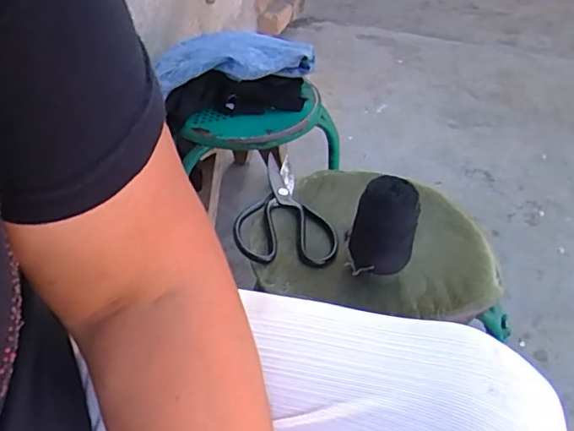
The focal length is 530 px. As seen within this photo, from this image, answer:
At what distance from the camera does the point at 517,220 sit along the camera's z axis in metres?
1.027

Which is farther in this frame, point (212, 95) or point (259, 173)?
point (259, 173)

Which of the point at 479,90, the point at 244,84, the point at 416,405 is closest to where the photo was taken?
the point at 416,405

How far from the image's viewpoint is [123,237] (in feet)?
0.625

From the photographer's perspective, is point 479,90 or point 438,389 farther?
point 479,90

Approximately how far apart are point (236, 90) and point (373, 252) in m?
0.389

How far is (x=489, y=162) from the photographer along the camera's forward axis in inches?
46.90

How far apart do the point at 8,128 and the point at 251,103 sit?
71.9 cm

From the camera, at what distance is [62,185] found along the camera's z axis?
0.157 m

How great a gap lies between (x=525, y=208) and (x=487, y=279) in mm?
548

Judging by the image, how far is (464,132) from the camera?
1.294 meters

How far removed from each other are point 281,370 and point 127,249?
0.116 m

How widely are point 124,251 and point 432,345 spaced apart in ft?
0.556

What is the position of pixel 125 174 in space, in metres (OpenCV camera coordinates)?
(-0.052, -0.013, 0.171)

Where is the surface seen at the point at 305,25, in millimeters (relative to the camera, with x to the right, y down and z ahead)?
(61, -638, 1788)

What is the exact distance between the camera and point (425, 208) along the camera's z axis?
2.217ft

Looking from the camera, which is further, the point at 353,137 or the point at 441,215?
the point at 353,137

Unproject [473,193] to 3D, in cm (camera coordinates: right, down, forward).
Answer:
(38.6, -4.6, 109.7)

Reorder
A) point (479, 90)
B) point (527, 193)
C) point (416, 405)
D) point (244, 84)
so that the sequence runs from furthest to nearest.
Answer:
point (479, 90), point (527, 193), point (244, 84), point (416, 405)

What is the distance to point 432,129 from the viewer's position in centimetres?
129.7

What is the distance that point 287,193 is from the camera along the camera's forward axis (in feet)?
2.209

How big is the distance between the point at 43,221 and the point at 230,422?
0.392ft

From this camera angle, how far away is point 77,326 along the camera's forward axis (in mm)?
236
